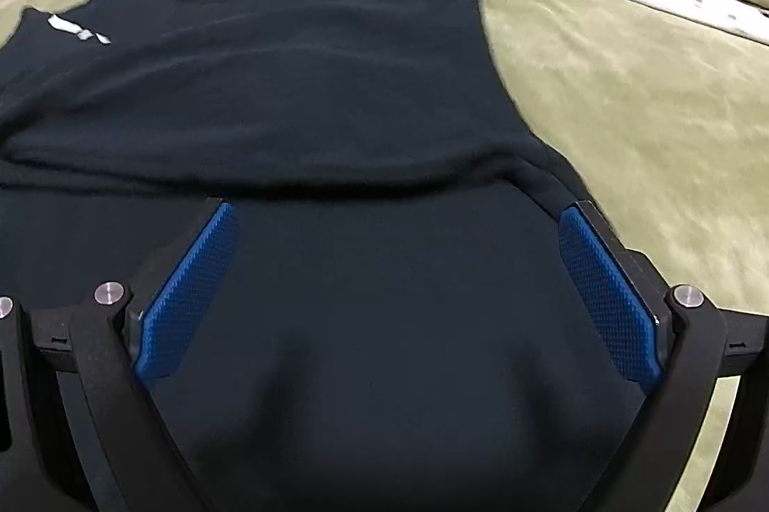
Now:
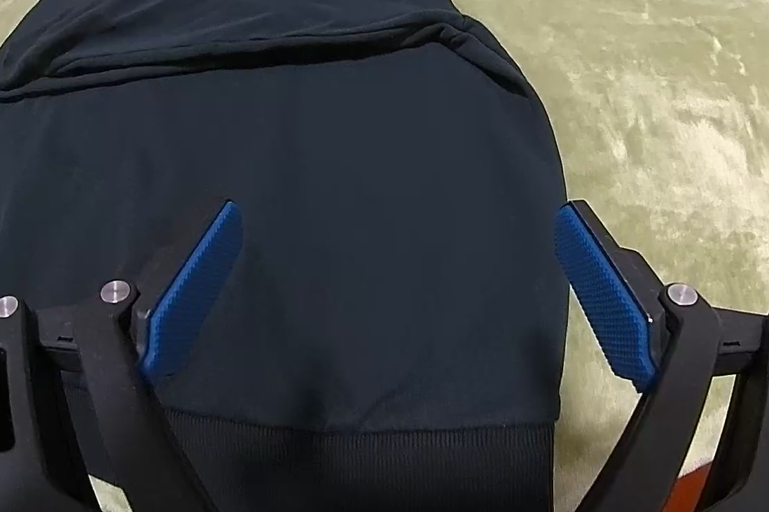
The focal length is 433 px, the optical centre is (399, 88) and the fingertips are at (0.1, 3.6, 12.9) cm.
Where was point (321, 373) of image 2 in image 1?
out of view
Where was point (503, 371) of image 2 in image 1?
out of view
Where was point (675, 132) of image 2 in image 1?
out of view
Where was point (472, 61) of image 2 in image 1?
[550, 212]
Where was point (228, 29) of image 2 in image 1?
[221, 142]
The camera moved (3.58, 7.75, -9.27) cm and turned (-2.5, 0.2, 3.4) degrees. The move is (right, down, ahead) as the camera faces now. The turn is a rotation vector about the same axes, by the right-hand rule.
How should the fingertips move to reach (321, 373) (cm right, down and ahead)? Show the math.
In image 1: out of view, so can't triangulate
Estimated depth ≈ 15.9 cm
Right of the camera ≈ -3.4 cm
Down from the camera ≈ 12.7 cm
From the fingertips = (right, down, depth) − fingertips = (-3.4, 12.7, 15.9) − (0.1, 3.6, 12.9) = (-3.5, 9.1, 3.0) cm
Between the fingers? no
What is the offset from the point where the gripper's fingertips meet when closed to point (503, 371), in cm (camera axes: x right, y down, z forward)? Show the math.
In image 1: out of view, so can't triangulate
Estimated depth ≈ 15.4 cm
Right of the camera ≈ 4.5 cm
Down from the camera ≈ 12.2 cm
From the fingertips = (right, down, depth) − fingertips = (4.5, 12.2, 15.4) − (0.1, 3.6, 12.9) = (4.4, 8.6, 2.5) cm
Between the fingers? no
